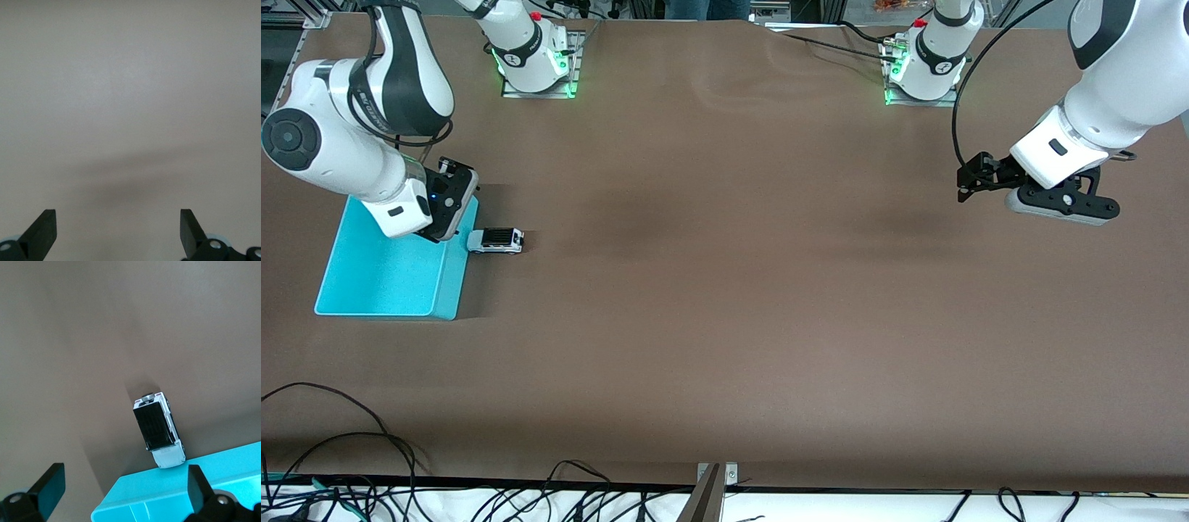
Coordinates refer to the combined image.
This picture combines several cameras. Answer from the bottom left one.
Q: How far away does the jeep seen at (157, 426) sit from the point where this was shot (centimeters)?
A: It's 31.8 cm away.
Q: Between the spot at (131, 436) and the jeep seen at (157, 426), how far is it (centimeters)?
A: Close to 8.0 cm.
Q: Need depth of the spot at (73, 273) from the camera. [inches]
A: The depth is 13.8 in.
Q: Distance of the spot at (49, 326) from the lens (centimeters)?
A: It's roughly 37.9 cm from the lens.
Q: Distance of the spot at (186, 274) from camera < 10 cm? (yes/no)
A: No
